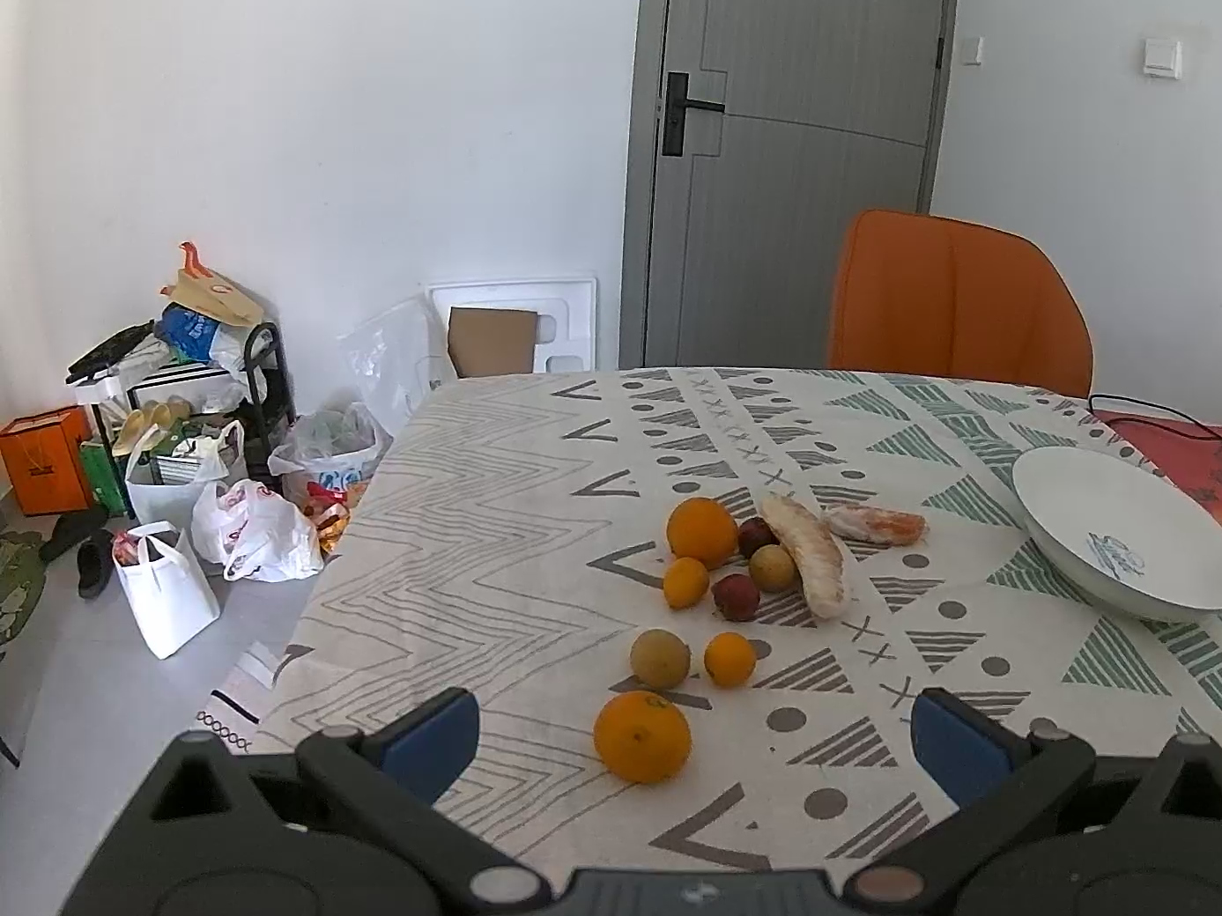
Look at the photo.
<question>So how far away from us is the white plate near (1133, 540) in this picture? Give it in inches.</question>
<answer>17.0 in.</answer>
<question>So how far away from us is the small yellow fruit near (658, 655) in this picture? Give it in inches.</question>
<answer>11.5 in.</answer>
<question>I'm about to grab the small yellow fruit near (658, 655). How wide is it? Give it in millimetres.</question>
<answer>28 mm.</answer>
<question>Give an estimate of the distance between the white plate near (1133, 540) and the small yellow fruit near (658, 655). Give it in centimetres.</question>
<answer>38.6 cm.</answer>
